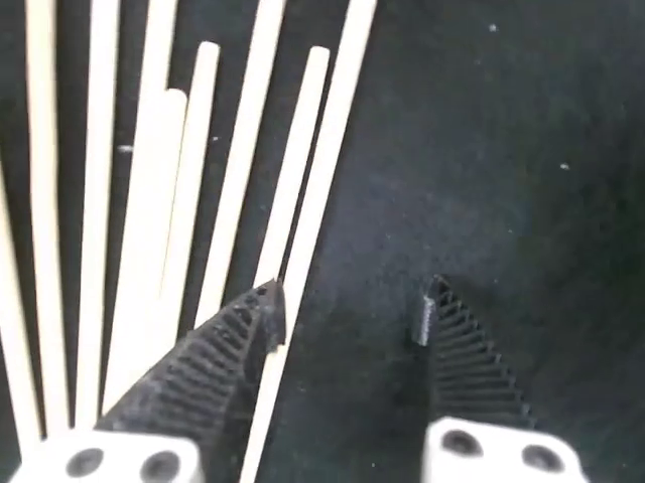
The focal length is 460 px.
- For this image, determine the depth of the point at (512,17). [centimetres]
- Looking through the camera, the point at (512,17) is about 11.4 centimetres away.
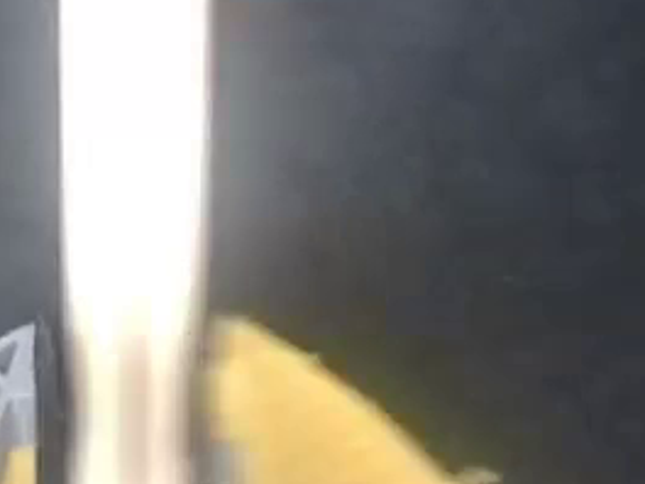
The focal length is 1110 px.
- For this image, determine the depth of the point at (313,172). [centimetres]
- Looking through the camera, the point at (313,172) is about 11.2 centimetres away.
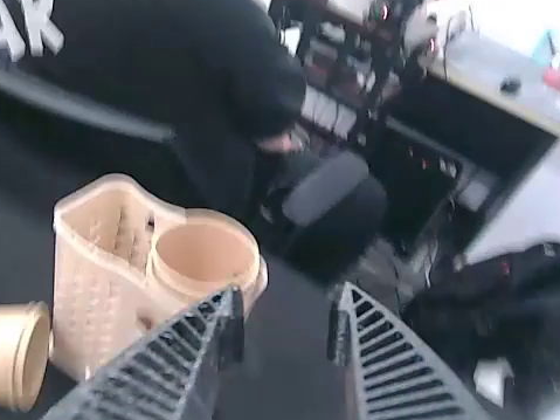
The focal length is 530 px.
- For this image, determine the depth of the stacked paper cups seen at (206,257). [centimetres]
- Looking through the camera, the stacked paper cups seen at (206,257) is about 42.4 centimetres away.
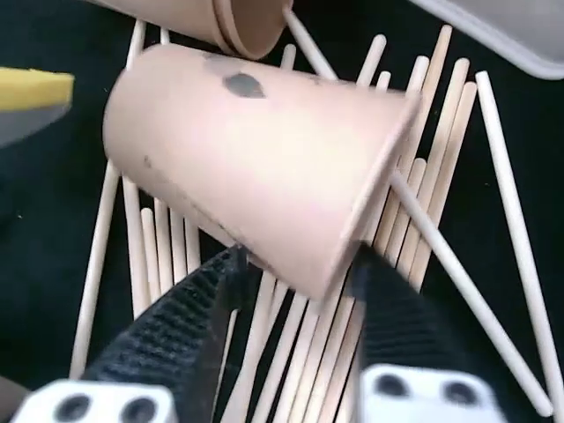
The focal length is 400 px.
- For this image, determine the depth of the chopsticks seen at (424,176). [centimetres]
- Looking through the camera, the chopsticks seen at (424,176) is about 16.5 centimetres away.
